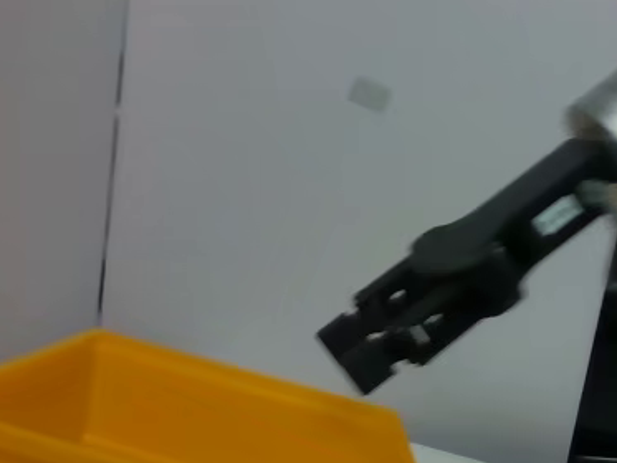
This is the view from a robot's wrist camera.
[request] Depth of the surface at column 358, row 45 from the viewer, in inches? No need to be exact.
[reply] The camera is 31 inches from the surface at column 358, row 45.
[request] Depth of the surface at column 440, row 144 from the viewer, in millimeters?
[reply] 783 millimeters, roughly.
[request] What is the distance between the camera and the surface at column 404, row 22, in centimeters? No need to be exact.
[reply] 78 centimeters, roughly.
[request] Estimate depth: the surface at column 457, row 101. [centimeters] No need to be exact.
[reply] 78 centimeters.
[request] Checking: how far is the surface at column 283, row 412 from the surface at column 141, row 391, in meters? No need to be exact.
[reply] It comes to 0.09 meters.
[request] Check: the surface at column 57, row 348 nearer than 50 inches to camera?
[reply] yes
